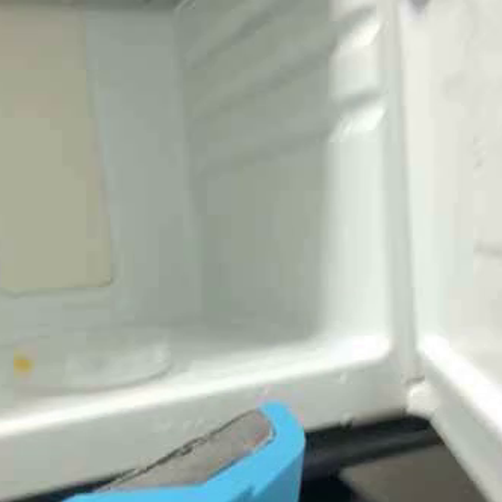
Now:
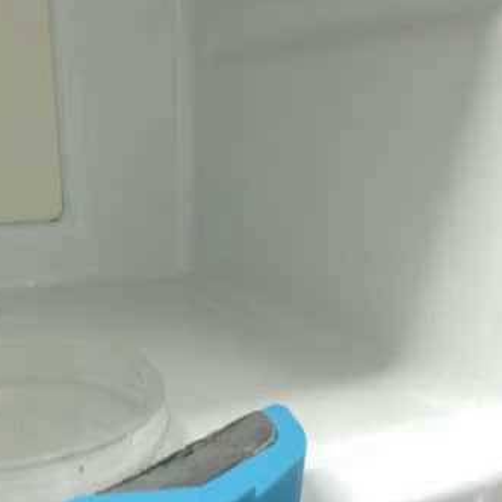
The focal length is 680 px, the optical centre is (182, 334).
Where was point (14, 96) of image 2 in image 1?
[80, 206]
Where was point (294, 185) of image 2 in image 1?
[255, 241]
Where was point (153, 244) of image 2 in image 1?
[176, 294]
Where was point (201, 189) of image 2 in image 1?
[205, 255]
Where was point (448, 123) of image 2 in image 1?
[319, 191]
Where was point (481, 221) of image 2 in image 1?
[339, 240]
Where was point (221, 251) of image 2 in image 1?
[221, 293]
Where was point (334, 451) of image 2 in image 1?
[266, 364]
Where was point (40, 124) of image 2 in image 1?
[97, 222]
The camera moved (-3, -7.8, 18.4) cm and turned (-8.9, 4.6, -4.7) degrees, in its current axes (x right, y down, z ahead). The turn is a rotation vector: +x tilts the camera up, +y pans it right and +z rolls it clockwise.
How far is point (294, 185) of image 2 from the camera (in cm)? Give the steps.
Match in image 1: (255, 241)
Lens distortion: small
Without the rotation = (255, 241) rotated by (8.9, -4.6, 4.7) degrees = (214, 135)
Parallax in x = 214 - 294 = -80 px
Pixels from centre = 214 - 182 = 32 px
Depth = (focal length · move right - pixels from centre · move ahead) / parallax = (680 · (-3) - 32 · 18.4) / (-80) = (-2040 - 588.8) / (-80) = -2628.8 / (-80) = 32.9 cm
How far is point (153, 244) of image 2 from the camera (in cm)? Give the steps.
Match in image 1: (176, 294)
Lens distortion: small
Without the rotation = (176, 294) rotated by (8.9, -4.6, 4.7) degrees = (128, 183)
Parallax in y = 183 - 244 = -61 px
Pixels from centre = 183 - 334 = -151 px
Depth = (focal length · move down - pixels from centre · move ahead) / parallax = (680 · (-7.8) - (-151) · 18.4) / (-61) = (-5304 - (-2778.4)) / (-61) = -2525.6 / (-61) = 41.4 cm
